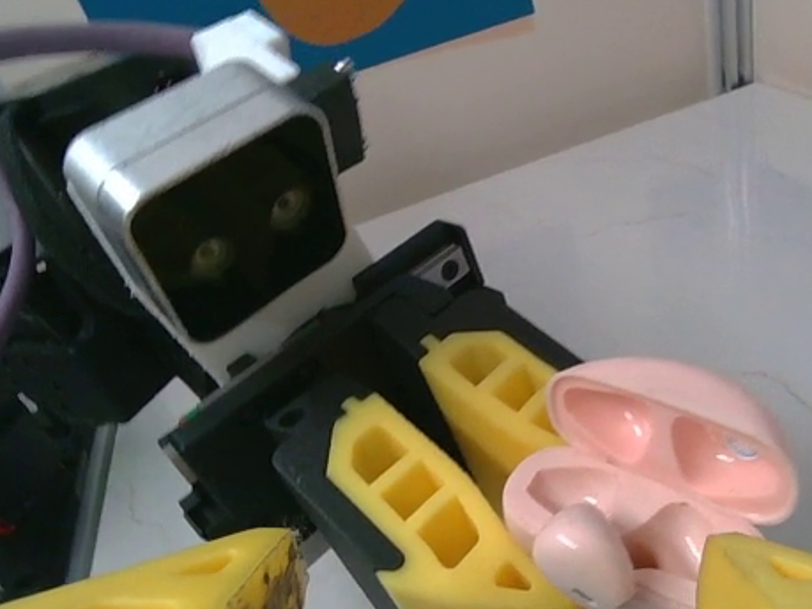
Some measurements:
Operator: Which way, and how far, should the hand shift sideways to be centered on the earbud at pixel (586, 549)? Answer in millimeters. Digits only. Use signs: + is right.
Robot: 13
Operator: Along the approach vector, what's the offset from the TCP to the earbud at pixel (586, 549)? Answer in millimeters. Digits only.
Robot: 6
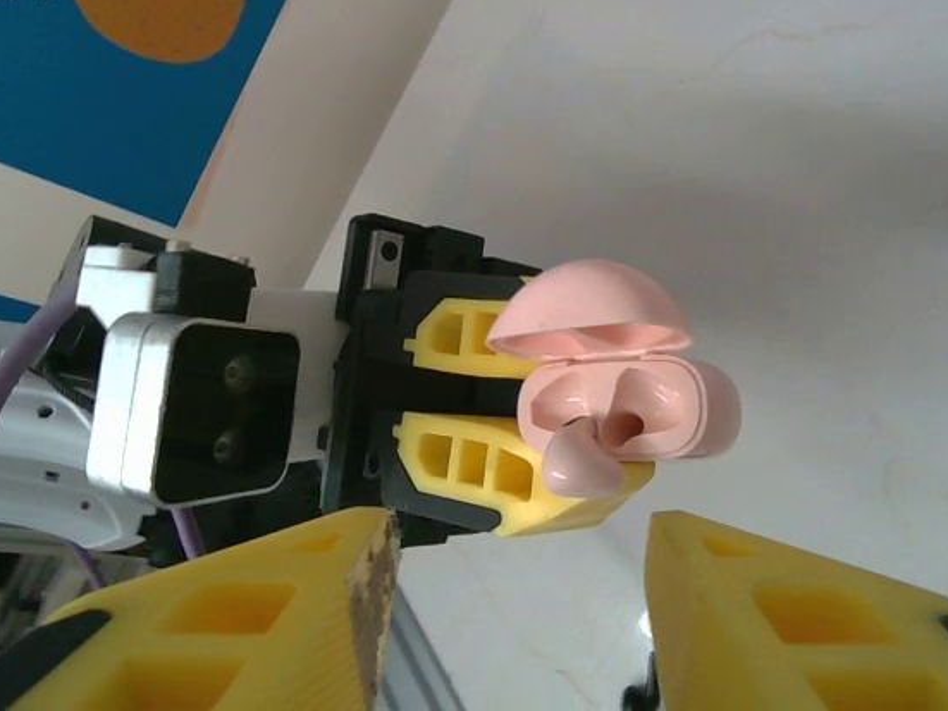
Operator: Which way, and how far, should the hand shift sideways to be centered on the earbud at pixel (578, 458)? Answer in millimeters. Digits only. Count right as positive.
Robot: 12
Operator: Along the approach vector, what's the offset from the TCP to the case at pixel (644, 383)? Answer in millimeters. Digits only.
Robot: 51
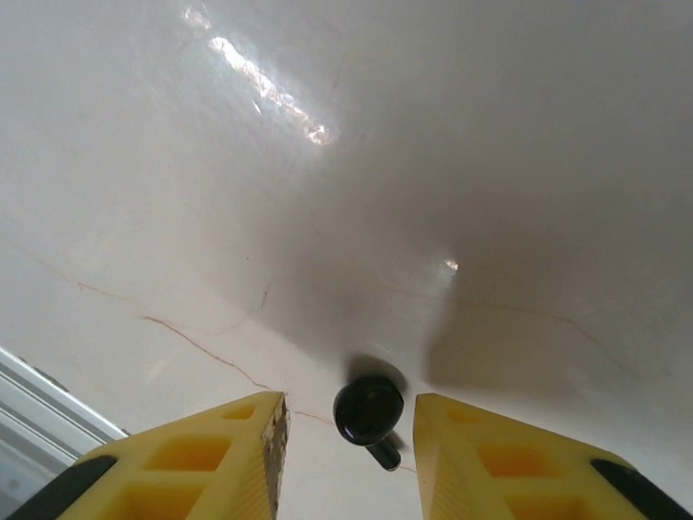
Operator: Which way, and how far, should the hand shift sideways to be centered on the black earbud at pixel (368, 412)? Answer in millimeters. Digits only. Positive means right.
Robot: 4
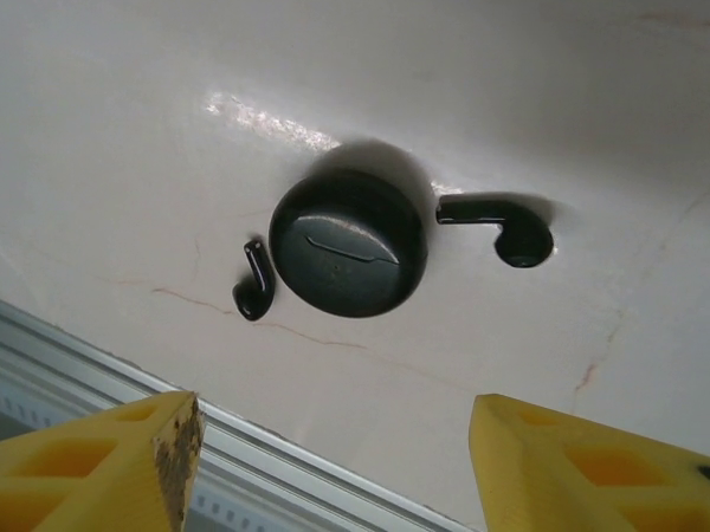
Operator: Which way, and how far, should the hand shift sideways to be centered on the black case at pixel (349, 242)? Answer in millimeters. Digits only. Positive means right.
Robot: 4
